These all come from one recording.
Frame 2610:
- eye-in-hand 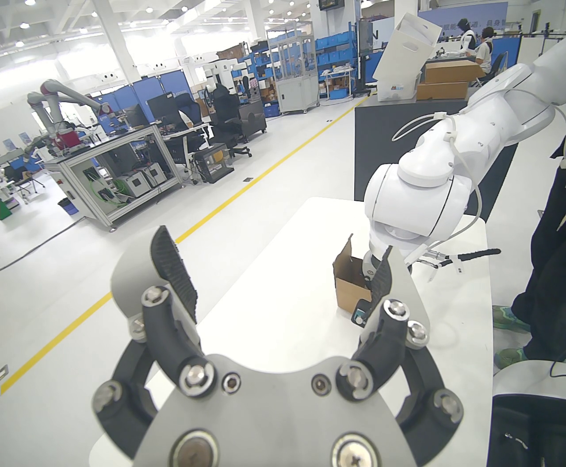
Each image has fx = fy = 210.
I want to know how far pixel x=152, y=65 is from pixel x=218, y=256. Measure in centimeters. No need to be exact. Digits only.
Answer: 675
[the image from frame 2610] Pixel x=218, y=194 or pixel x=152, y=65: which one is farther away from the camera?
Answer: pixel x=152, y=65
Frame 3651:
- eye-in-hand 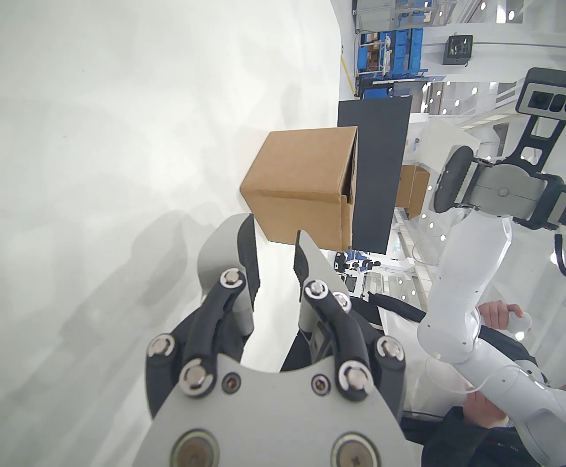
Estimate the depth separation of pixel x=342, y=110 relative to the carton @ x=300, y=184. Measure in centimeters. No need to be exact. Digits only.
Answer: 83
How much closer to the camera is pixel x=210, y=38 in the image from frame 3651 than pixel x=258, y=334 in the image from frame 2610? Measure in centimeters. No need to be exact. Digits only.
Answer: 37
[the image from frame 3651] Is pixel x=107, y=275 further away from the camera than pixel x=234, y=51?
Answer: no
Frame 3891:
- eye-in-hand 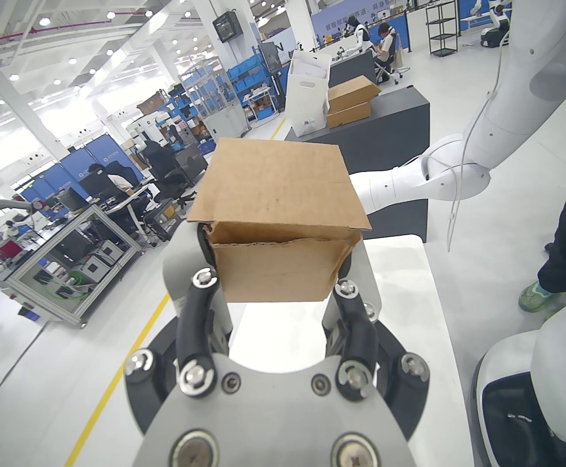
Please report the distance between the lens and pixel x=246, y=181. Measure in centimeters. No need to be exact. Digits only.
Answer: 11
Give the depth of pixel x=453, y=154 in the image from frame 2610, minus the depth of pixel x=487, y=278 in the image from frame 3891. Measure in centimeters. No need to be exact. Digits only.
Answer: -89
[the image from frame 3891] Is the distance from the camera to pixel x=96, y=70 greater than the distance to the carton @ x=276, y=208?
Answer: yes
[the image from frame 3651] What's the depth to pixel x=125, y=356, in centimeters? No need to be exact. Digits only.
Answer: 10
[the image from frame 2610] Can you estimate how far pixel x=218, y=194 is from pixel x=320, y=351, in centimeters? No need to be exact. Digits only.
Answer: 260
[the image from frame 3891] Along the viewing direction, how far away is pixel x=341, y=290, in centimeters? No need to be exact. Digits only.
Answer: 9
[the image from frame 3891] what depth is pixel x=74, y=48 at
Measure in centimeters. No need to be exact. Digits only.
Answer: 458
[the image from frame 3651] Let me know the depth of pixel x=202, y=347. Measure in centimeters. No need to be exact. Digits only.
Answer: 6
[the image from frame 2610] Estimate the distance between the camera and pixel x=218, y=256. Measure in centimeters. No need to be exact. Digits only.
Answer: 179
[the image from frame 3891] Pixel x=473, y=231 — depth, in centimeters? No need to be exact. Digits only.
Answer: 133
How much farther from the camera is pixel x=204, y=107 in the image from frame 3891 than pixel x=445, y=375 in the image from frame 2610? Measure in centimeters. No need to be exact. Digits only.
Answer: 510
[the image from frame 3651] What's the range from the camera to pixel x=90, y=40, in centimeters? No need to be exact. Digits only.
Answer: 7
